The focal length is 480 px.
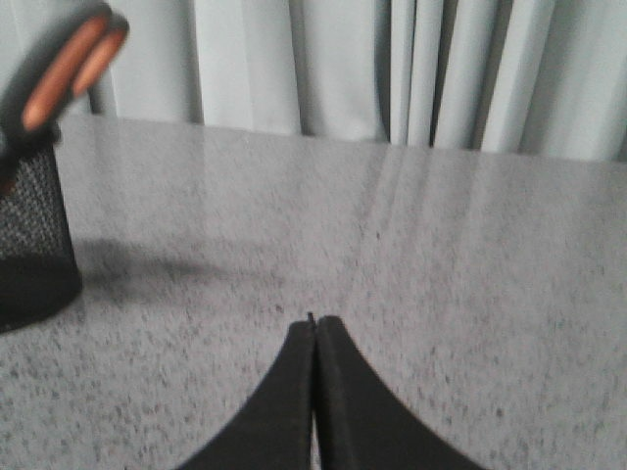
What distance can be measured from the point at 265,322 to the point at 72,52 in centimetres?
16.1

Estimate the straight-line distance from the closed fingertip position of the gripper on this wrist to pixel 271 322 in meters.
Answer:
0.158

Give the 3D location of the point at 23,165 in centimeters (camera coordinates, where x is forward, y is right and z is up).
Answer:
(22.9, -13.9, 2.8)

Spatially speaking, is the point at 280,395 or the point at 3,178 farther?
the point at 3,178

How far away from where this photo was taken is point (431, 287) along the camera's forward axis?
31.3 centimetres

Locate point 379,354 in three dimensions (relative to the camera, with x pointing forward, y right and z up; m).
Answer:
(0.253, 0.033, -0.068)

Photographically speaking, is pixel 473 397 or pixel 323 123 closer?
pixel 473 397

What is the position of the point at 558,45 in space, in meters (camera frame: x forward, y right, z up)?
(0.566, 0.282, 0.210)

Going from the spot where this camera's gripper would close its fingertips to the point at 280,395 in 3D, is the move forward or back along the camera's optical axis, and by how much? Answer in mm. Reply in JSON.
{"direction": "back", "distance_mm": 38}

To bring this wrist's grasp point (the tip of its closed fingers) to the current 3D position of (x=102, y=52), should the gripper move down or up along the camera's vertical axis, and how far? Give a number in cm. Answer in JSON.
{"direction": "up", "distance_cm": 11.5}

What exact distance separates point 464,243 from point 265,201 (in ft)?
0.564

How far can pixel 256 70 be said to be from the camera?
59.3 cm

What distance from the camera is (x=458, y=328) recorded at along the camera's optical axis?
27.6cm

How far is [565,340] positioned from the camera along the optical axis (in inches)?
10.71

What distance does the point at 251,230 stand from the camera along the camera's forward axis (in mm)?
370

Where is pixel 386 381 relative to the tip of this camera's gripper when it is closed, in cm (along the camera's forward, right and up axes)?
(11.9, 3.3, -4.5)

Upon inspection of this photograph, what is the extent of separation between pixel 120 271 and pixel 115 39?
0.473 ft

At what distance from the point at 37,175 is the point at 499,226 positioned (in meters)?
0.331

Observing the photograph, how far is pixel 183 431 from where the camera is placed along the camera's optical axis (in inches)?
8.04

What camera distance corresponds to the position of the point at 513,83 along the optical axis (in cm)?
57.7

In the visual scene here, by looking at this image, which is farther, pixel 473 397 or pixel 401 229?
pixel 401 229

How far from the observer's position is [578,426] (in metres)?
0.217

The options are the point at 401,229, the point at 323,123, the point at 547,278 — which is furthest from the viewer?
the point at 323,123

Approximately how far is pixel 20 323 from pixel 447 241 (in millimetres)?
285

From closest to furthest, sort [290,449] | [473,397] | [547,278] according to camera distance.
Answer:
[290,449] → [473,397] → [547,278]

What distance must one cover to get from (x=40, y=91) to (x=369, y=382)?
187mm

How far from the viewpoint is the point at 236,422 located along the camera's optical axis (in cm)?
7.2
